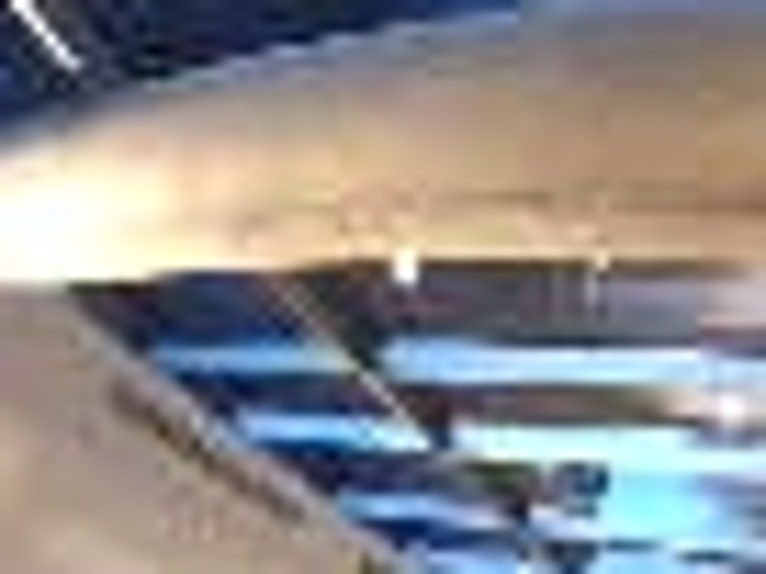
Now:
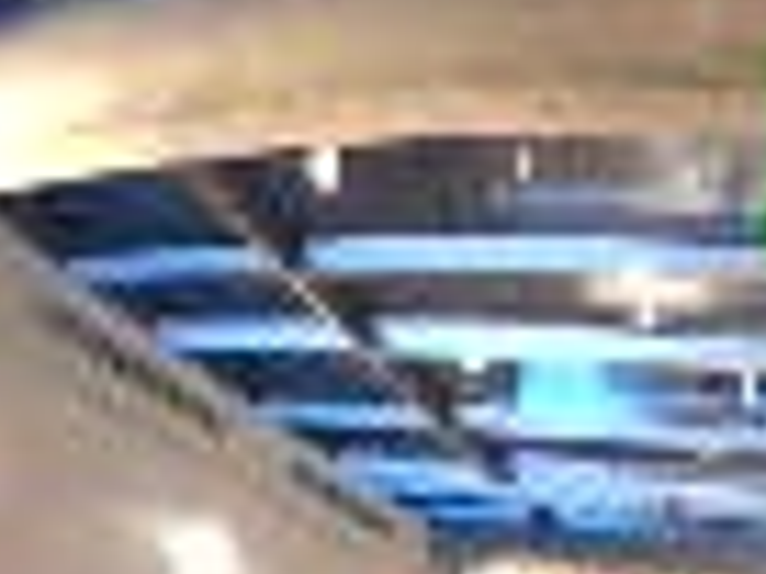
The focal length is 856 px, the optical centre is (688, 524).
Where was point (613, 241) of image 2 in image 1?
[697, 355]
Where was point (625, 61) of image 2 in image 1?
[711, 185]
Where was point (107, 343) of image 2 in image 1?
[182, 432]
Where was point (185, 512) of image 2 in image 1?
out of view
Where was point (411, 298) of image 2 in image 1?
[490, 404]
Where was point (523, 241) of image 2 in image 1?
[605, 354]
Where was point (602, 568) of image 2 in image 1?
out of view
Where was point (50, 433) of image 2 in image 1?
[119, 518]
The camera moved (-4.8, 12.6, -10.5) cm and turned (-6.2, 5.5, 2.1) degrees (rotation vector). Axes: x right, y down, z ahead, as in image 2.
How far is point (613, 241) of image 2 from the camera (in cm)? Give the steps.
Same point in image 1: (697, 355)
Lens distortion: too large to triangulate
Depth by eye ≈ 346.2 cm
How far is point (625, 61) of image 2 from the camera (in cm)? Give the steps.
Same point in image 1: (711, 185)
Lens distortion: too large to triangulate
Depth by eye ≈ 162.8 cm
